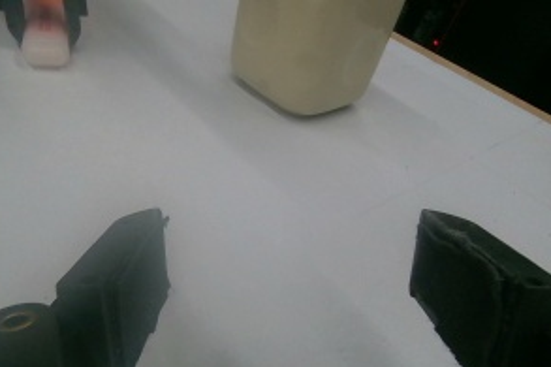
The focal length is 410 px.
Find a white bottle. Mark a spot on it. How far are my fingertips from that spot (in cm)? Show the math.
Where the fingertips would meet: at (289, 249), depth ≈ 11.2 cm
White bottle: at (309, 42), depth ≈ 22.7 cm
Forward = object depth − fingertip depth = 22.7 − 11.2 = 11.5 cm
Right of the fingertips ≈ 2.0 cm
Down from the fingertips ≈ -10.8 cm
Distance = √(forward² + right² + down²) = √(11.5² + 2.0² + (-10.8)²) = 15.9 cm
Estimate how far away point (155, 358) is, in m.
0.13
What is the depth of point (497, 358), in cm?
7.3
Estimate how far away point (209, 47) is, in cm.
32.0
